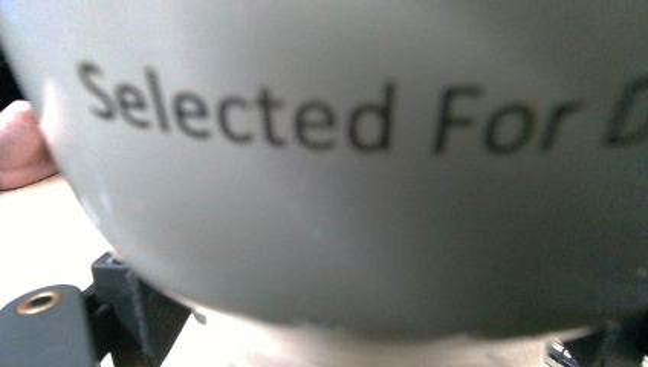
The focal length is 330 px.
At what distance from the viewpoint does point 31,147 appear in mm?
337

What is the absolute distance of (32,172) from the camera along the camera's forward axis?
13.82 inches

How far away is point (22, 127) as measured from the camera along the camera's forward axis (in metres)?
0.322

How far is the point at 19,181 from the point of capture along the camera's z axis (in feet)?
1.134

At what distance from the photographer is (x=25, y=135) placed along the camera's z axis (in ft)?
1.070

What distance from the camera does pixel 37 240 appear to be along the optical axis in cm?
27.0

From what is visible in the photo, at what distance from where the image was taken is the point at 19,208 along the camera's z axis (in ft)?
1.034

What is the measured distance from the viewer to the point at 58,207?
1.032ft
